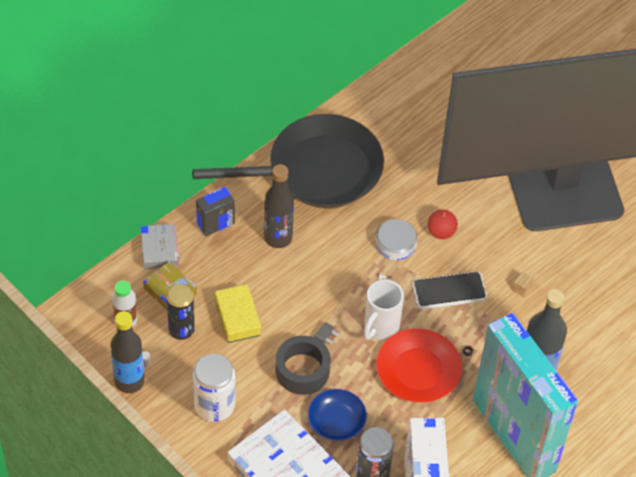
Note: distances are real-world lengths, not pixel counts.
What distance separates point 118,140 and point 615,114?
1603mm

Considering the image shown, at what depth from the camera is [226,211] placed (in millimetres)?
3901

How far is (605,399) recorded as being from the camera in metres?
3.755

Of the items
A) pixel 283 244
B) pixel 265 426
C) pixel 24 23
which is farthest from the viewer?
pixel 24 23

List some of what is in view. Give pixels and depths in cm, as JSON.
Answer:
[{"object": "box", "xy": [165, 281], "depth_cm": 383.7}, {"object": "bottle", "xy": [126, 356], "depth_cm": 360.9}]

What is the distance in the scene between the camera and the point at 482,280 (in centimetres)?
389.1

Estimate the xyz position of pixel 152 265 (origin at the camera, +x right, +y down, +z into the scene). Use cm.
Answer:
(-33.6, 5.5, 387.8)

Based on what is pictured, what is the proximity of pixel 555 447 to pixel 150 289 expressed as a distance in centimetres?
87.5

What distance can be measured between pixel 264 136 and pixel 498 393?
5.165ft

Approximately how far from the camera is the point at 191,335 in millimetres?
3794

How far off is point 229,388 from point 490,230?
27.83 inches

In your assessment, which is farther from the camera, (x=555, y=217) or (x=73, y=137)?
(x=73, y=137)

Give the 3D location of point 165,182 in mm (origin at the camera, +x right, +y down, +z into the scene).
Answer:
(-392, -144, 4902)

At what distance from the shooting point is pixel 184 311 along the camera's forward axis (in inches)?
145.86

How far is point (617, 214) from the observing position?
13.103 ft

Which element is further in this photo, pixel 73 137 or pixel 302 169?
pixel 73 137

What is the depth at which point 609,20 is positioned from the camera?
4.304m

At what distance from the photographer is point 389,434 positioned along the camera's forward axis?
3.543 metres
